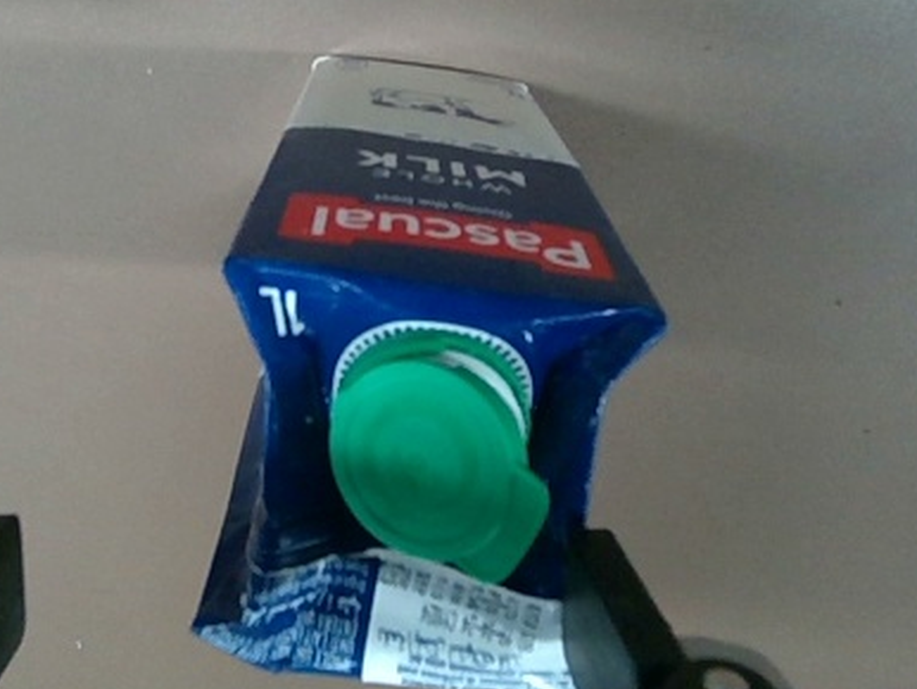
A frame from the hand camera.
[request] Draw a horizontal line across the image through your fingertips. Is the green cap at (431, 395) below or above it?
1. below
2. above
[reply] 2
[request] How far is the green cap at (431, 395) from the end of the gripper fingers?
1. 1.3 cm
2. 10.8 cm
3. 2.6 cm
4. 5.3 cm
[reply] 4
